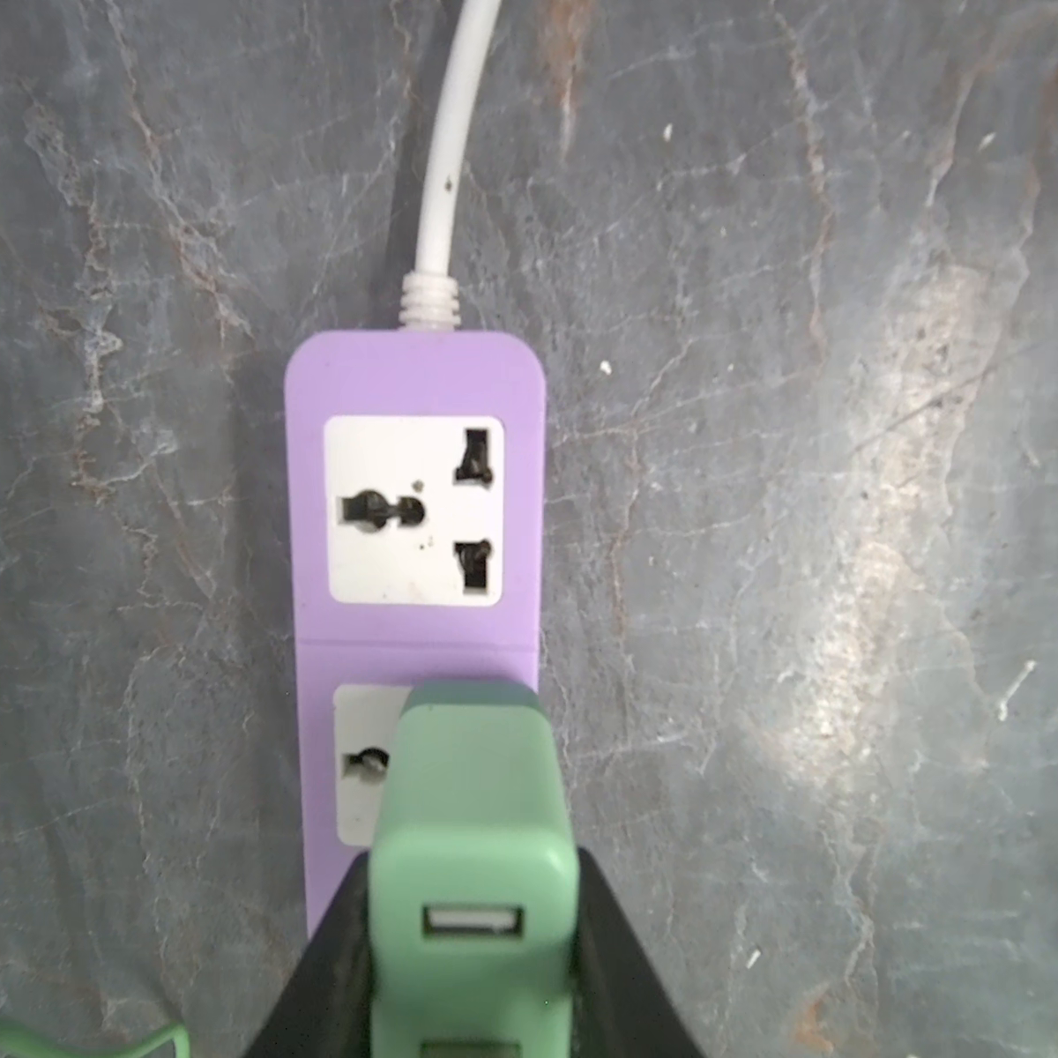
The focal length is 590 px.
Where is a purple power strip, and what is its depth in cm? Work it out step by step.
Pixel: (353, 372)
Endpoints: (295, 632), (540, 624)
Span in the image = √((540 − 295)² + (632 − 624)²) = 245 px
Actual span ≈ 4.8 cm
Distance from the camera = focal length × actual span / span in the image = 590 × 4.8 / 245 = 11.6 cm
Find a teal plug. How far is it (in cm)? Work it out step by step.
Pixel: (472, 857)
Endpoints: (368, 869), (579, 869)
Span in the image = 579 − 368 = 211 px
Actual span ≈ 2.6 cm
Distance from the camera = focal length × actual span / span in the image = 590 × 2.6 / 211 = 7.3 cm
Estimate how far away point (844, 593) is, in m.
0.14
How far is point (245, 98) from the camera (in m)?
0.13
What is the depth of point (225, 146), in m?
0.13
